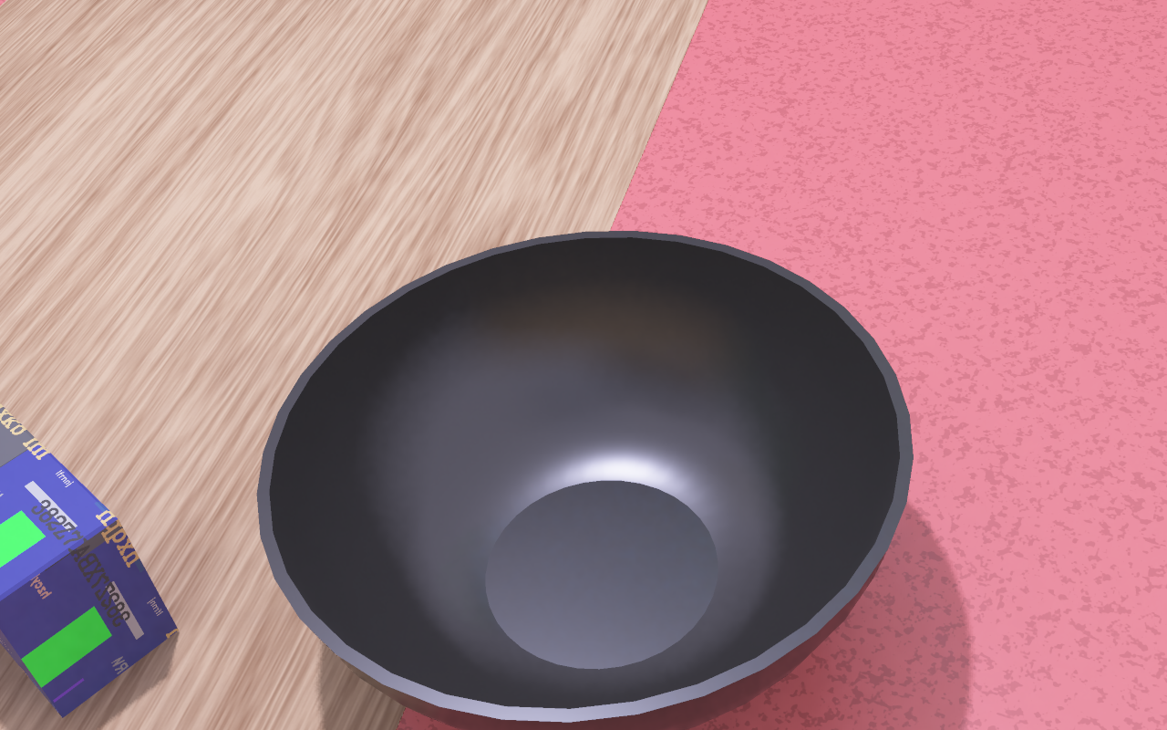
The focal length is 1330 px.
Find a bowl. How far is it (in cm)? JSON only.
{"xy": [586, 483], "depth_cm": 37.7}
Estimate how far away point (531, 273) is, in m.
0.38
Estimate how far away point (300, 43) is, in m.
0.58
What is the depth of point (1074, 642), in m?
0.33
